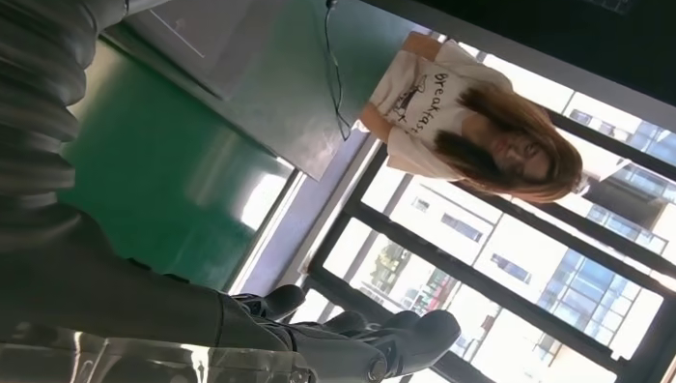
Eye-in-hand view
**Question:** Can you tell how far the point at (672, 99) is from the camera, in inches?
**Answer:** I'd estimate 10.0 inches.

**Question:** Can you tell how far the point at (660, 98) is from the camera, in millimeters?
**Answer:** The point at (660, 98) sits about 257 millimeters away.

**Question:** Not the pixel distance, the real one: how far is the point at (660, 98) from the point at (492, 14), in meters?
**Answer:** 0.125 meters

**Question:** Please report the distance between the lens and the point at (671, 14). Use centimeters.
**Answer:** Roughly 26.1 centimeters from the viewpoint.

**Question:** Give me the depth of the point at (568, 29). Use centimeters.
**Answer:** It's 28.1 centimeters away.

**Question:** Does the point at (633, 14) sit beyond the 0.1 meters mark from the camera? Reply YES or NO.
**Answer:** YES

